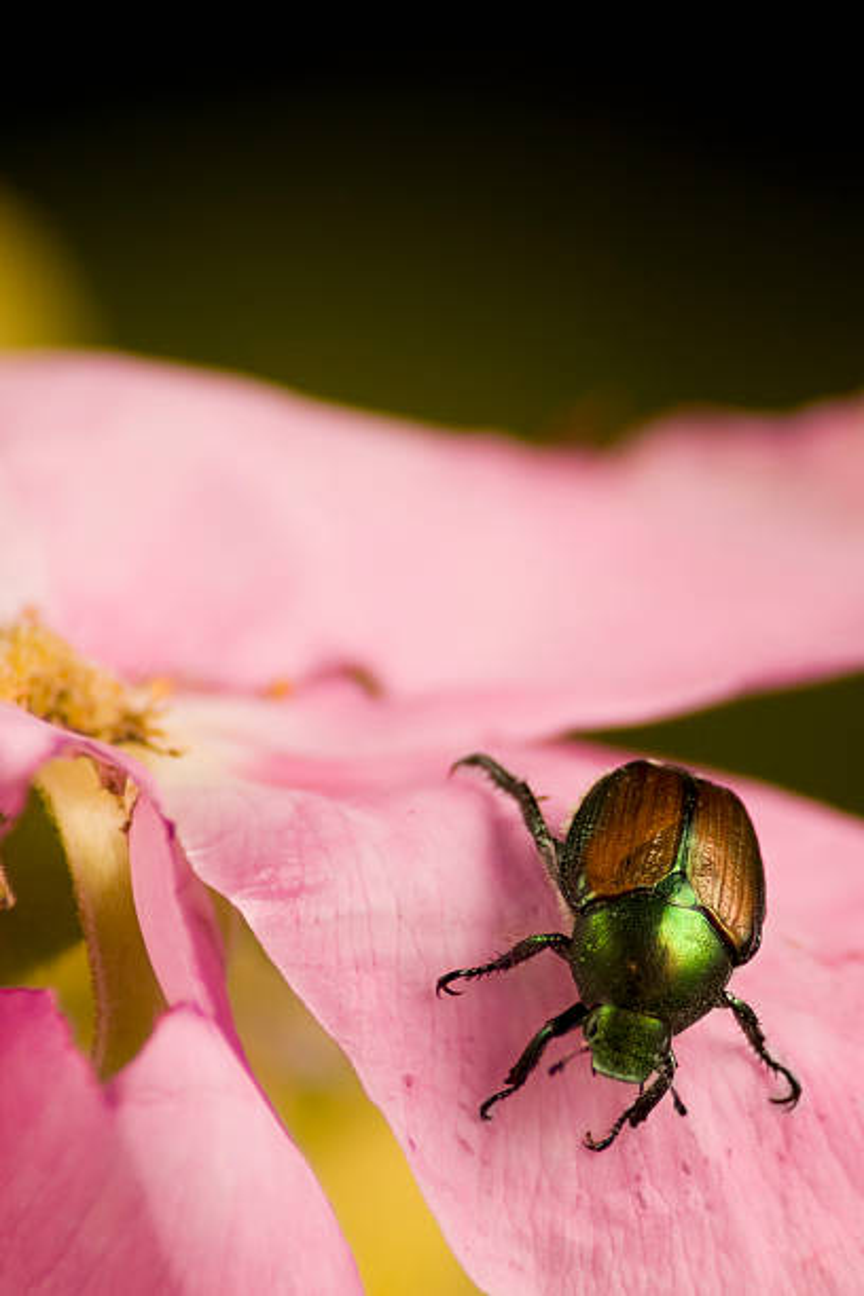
**Depth of the beetle at 640,926 from the viewer? I need it in cm.**
Estimated at 7.7 cm.

